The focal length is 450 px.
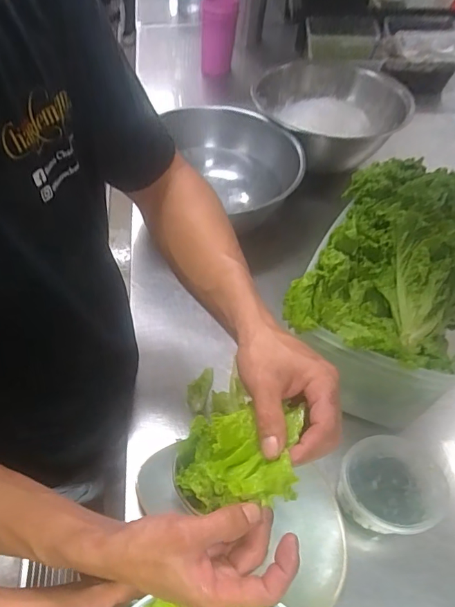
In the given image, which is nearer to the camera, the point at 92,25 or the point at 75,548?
the point at 75,548

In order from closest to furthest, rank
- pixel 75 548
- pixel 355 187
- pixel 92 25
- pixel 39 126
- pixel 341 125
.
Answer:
1. pixel 75 548
2. pixel 39 126
3. pixel 92 25
4. pixel 355 187
5. pixel 341 125

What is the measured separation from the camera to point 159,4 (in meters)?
1.658

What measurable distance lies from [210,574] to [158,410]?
0.366 m

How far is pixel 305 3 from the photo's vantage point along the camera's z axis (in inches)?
60.87

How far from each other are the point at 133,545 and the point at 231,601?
0.078m

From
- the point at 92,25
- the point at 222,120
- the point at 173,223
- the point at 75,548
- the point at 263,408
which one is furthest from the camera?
the point at 222,120

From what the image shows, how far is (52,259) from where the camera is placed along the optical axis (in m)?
0.435

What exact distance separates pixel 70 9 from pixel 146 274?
440 mm

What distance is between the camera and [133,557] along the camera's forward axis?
10.95 inches

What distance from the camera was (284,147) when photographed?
93.4 cm

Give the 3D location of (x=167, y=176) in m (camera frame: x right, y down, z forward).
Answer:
(-0.069, -0.125, 0.524)

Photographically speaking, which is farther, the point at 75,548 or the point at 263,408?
the point at 263,408

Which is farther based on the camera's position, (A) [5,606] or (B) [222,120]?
(B) [222,120]

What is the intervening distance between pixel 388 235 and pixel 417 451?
0.288 metres

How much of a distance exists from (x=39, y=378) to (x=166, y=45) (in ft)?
4.426

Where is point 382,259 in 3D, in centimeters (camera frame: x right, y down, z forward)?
(20.1, -4.5, 68.4)

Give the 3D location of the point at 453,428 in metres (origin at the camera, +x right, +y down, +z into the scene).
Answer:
(0.311, 0.185, 0.664)

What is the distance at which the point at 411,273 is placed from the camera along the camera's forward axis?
0.677 m

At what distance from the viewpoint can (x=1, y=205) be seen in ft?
1.242

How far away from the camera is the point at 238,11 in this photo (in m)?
1.325

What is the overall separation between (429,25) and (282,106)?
492 millimetres

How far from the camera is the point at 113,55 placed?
468mm
